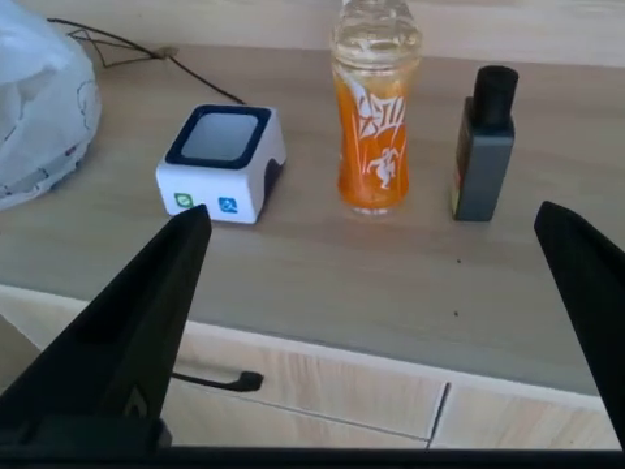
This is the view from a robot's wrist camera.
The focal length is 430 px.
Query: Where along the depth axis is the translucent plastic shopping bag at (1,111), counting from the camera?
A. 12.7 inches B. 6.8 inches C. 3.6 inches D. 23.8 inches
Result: D. 23.8 inches
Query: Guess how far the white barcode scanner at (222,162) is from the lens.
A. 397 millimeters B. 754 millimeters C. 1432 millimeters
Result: A. 397 millimeters
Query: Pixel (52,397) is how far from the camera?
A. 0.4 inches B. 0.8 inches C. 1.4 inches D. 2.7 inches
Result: D. 2.7 inches
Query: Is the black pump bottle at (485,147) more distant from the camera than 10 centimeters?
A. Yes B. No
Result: A. Yes
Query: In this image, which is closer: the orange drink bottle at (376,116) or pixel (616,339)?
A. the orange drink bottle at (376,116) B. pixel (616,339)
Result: B. pixel (616,339)
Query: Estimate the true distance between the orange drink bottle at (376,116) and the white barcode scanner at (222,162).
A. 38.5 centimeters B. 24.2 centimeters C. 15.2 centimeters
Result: C. 15.2 centimeters
